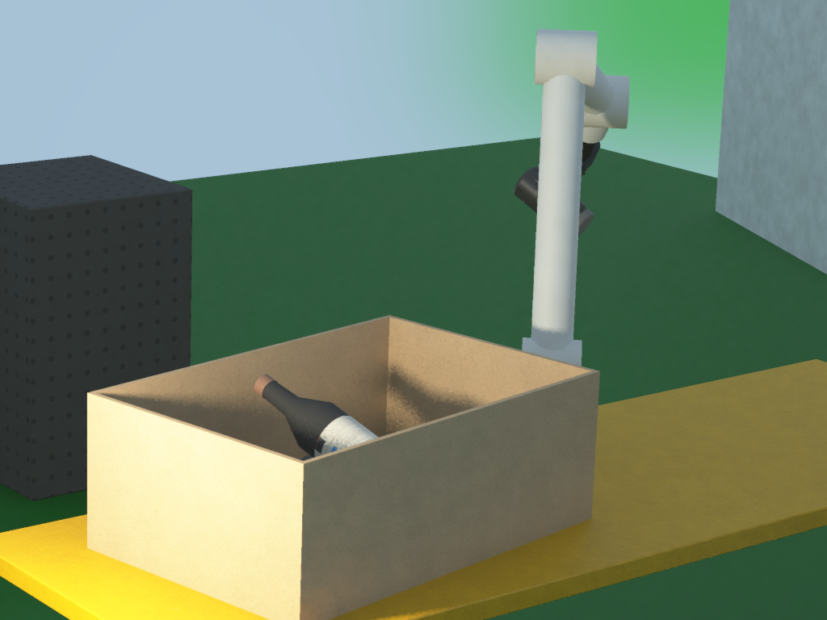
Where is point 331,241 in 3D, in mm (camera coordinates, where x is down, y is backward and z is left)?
(-220, -7700, 264)

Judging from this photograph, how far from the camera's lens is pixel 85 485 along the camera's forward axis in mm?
5303

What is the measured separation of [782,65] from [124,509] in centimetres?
498.3

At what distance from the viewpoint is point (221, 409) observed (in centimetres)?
337.0

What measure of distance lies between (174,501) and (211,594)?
129mm

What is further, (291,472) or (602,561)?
(602,561)

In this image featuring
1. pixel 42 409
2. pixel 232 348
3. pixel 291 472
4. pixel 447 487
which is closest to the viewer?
pixel 291 472

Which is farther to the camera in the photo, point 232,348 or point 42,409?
point 232,348

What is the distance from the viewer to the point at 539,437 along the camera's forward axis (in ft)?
10.786

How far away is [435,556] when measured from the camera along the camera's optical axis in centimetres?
316.4

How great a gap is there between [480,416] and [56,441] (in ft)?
7.329

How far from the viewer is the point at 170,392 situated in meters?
3.286

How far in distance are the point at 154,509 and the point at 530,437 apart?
0.525 m

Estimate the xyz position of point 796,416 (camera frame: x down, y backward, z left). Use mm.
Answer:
(175, -3936, -631)

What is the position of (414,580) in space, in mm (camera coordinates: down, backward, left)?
(355, -3139, -2)

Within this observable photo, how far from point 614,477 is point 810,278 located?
397.0 centimetres

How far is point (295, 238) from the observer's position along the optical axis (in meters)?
7.726

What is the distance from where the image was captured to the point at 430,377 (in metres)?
3.573

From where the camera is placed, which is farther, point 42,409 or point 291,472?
point 42,409

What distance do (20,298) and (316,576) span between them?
7.548ft

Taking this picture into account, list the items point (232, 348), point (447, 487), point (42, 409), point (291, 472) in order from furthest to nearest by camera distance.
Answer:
point (232, 348) > point (42, 409) > point (447, 487) > point (291, 472)

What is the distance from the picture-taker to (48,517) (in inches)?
202.29

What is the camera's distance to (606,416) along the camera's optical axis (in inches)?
153.34
